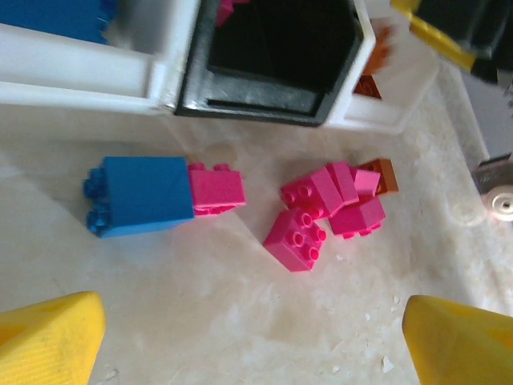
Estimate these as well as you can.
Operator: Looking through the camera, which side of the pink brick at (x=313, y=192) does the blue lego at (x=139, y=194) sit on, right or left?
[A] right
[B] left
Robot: B
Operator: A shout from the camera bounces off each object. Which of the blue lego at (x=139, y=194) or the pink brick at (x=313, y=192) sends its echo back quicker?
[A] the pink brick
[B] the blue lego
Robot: B
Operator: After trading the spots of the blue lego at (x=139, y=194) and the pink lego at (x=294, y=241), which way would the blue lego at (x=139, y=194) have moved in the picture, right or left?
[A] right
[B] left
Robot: A
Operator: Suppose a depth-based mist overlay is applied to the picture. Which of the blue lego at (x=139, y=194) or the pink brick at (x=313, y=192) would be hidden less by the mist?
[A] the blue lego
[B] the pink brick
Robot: A
